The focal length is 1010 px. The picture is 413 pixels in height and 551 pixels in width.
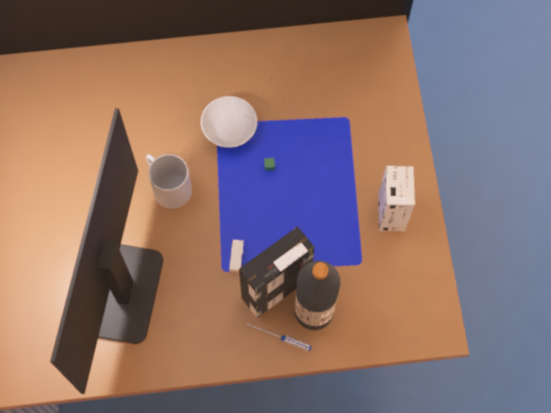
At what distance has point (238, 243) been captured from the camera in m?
2.287

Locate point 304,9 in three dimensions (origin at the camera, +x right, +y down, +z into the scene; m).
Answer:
(0.070, -0.477, 2.445)

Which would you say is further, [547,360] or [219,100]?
[547,360]

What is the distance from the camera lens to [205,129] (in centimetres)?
237.6

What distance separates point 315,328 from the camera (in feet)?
7.276

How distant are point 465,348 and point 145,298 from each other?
71.5 cm

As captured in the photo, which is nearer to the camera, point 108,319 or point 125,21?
point 108,319

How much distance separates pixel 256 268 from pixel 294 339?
0.248 m

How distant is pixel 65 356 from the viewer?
1.856m

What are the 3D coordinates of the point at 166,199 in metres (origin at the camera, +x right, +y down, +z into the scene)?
(-0.246, -0.017, 2.281)

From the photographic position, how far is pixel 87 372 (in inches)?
81.18

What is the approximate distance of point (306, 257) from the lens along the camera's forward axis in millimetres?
2093

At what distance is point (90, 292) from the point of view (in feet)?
6.477

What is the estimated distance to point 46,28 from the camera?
2390mm

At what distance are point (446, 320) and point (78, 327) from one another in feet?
2.696

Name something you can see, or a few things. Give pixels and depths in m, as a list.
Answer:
- bowl (228, 121): 2.411 m
- bottle (316, 294): 2.004 m

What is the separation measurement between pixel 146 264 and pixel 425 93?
1464 millimetres

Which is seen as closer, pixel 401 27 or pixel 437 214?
pixel 437 214
